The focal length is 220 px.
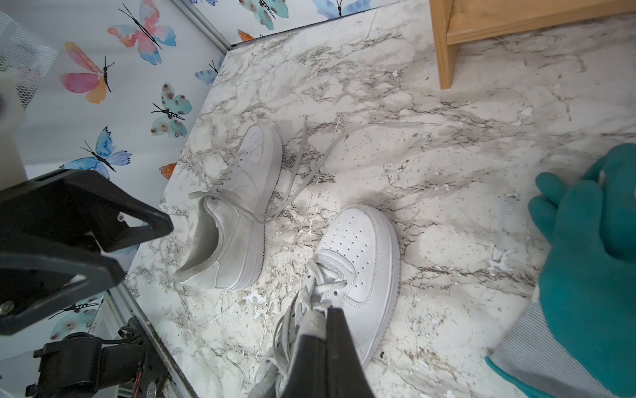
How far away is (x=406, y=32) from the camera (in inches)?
14.35

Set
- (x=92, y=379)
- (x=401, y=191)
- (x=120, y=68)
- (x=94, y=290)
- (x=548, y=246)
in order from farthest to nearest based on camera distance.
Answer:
(x=120, y=68)
(x=92, y=379)
(x=401, y=191)
(x=548, y=246)
(x=94, y=290)

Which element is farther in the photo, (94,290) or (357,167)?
(357,167)

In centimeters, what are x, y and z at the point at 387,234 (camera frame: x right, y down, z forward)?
(7.6, 3.8, 24.9)

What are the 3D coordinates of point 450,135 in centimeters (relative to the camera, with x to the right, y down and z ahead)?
(16.4, -7.3, 27.9)

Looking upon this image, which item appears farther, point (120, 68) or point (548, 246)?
point (120, 68)

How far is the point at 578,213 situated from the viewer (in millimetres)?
172

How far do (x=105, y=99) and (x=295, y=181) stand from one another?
57.3 cm

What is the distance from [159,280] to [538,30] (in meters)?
0.77

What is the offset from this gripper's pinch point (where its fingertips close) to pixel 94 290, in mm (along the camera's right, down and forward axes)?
(-128, -2, 31)

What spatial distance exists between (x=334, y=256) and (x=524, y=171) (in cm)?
21.4

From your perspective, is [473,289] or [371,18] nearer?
[473,289]

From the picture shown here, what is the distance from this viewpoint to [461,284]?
229 millimetres

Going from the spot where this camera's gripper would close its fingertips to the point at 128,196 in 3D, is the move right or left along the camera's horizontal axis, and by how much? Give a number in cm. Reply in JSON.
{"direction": "left", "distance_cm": 14.1}

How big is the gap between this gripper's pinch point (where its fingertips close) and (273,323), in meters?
0.27

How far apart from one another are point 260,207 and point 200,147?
1.138ft

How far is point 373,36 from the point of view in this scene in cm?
40.1

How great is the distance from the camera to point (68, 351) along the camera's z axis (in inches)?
14.25

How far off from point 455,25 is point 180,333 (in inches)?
24.17

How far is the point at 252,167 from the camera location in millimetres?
370

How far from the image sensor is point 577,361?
171 mm

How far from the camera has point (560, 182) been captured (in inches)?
7.77

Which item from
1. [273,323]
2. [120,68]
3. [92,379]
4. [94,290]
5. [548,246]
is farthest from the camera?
[120,68]

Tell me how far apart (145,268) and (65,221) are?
50.6cm

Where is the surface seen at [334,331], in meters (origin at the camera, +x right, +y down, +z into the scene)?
(0.005, 0.043, 0.078)

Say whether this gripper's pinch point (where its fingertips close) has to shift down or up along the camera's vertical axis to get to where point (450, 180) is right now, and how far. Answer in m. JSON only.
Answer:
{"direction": "up", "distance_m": 0.069}

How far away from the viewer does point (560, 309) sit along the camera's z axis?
0.17 metres
